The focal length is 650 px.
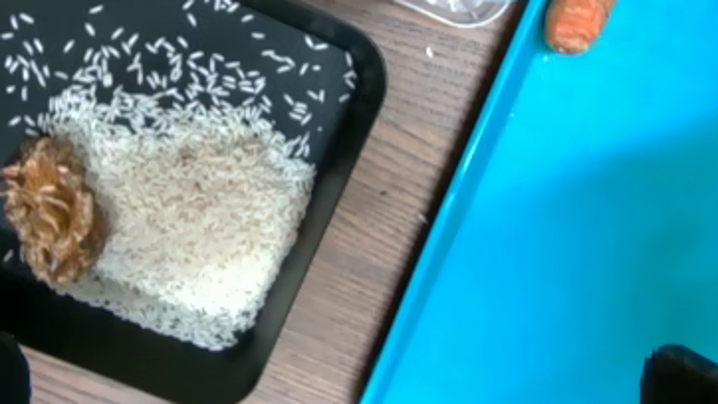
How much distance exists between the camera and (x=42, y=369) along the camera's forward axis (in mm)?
333

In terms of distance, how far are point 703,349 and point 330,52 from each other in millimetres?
250

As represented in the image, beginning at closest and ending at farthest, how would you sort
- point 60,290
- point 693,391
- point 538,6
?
1. point 693,391
2. point 538,6
3. point 60,290

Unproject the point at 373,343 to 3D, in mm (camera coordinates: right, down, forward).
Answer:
(7, 73, 343)

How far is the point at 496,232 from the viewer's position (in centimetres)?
32.9

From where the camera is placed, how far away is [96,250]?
1.006 ft

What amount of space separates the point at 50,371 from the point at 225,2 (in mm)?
208

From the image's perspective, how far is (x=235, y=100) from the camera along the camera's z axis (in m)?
0.30

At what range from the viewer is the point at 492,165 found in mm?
320

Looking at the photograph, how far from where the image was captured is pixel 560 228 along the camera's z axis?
0.33 meters

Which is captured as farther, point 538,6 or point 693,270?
point 693,270

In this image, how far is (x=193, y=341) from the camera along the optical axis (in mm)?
332

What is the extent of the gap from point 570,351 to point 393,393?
0.310ft

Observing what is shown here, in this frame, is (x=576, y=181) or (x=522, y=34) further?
(x=576, y=181)

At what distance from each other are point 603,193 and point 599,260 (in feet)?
0.12

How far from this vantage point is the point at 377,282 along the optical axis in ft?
1.10

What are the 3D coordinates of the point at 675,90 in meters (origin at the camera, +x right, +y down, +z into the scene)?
(0.155, -0.055, 0.317)

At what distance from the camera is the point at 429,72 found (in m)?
0.31

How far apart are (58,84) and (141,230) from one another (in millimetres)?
80

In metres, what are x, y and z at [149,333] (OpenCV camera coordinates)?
(-0.106, 0.066, 0.328)

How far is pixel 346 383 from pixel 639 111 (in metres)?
0.20

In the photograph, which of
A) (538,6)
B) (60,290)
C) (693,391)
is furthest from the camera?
(60,290)

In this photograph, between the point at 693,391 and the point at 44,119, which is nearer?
the point at 693,391
